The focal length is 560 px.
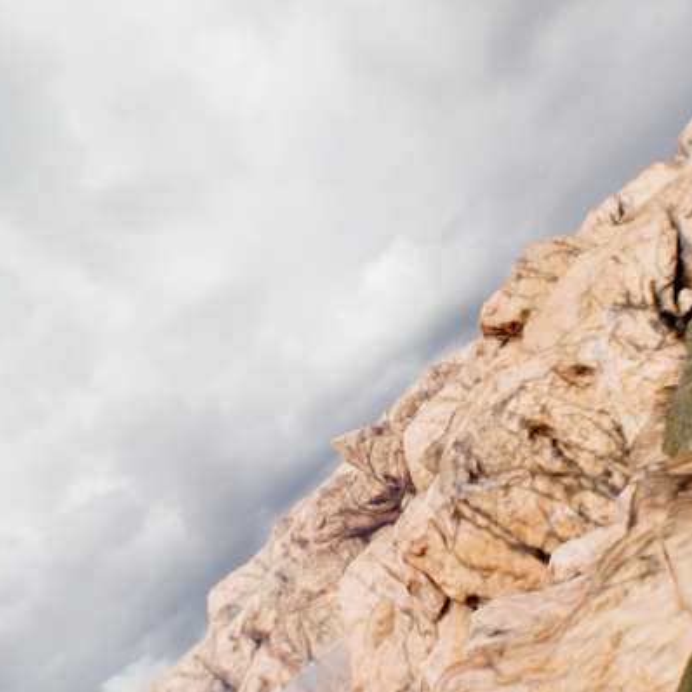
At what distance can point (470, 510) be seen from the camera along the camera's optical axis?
136 ft

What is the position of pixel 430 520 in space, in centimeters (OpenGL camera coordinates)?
(755, -1513, -4623)

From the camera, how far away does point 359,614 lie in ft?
219

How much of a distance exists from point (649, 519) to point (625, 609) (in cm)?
421

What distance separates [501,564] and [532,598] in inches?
493

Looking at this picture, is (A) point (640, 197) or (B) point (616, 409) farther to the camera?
(A) point (640, 197)

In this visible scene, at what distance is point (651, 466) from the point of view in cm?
2476

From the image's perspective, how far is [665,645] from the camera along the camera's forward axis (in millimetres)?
16721

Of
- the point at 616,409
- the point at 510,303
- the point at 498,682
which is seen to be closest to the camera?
the point at 498,682

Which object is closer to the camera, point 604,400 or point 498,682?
point 498,682

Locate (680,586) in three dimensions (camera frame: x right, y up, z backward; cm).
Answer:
(1128, -809, -1663)

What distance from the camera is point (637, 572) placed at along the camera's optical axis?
20.2 meters

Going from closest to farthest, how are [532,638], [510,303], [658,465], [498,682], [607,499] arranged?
[498,682] < [532,638] < [658,465] < [607,499] < [510,303]

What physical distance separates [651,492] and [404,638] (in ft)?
156

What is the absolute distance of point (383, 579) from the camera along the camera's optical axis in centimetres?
6465

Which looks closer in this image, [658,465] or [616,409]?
[658,465]

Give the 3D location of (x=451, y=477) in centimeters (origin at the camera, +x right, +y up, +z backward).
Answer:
(888, -1083, -4395)

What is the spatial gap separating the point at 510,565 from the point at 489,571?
6.36 feet

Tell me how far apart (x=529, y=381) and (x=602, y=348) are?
649cm

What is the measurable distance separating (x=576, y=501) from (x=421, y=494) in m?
26.3

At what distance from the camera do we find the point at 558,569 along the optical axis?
30289 millimetres

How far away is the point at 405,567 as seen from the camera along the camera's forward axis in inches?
2059

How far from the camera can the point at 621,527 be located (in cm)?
2783
